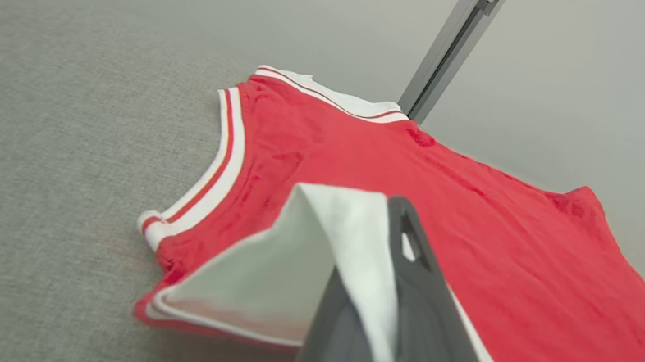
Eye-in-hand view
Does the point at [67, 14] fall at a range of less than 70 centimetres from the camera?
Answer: Yes.
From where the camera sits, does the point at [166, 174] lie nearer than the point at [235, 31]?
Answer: Yes.
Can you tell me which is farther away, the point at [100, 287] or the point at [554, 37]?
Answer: point at [554, 37]
